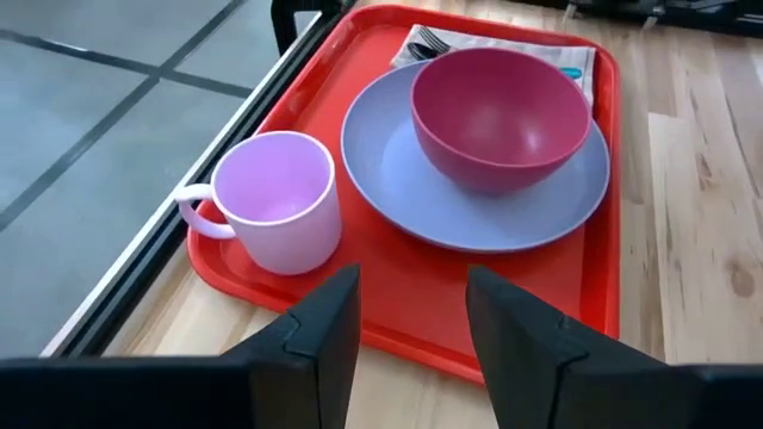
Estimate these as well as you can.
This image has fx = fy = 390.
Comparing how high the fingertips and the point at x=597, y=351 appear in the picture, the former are higher.
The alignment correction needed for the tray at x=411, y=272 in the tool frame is 0.5in right and 3.9in down.
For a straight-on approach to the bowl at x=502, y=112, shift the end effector 4.2in right and 0.9in up.
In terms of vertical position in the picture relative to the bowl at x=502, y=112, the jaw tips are further down.
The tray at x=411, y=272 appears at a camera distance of 12.9in.
